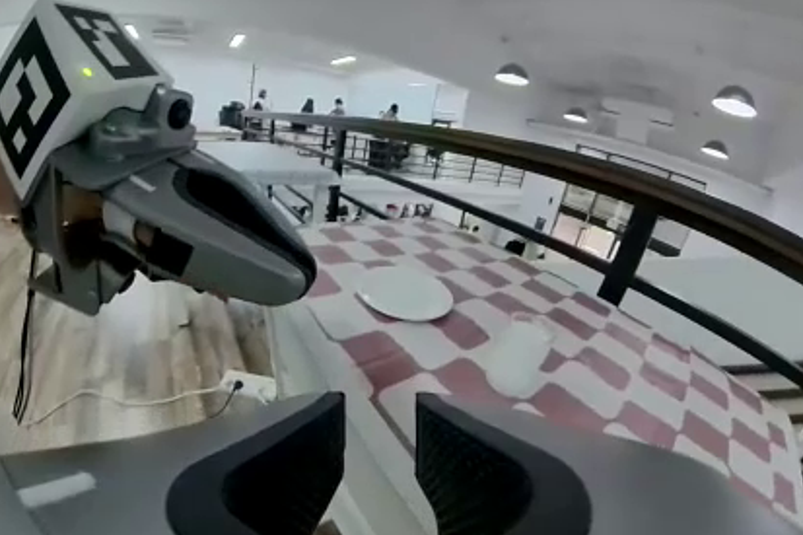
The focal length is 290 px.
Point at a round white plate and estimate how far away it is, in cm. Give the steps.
Location: (403, 292)
Edges: (358, 293), (452, 293)
Apparent size = 452 - 358 = 94 px
Physical size: about 14.9 cm
Distance = focal length * physical size / apparent size = 290 * 14.9 / 94 = 46.0 cm
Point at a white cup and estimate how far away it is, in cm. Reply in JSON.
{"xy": [520, 351], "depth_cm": 27.6}
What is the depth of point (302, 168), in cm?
132.6
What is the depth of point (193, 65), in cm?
422.3
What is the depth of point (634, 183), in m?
0.498
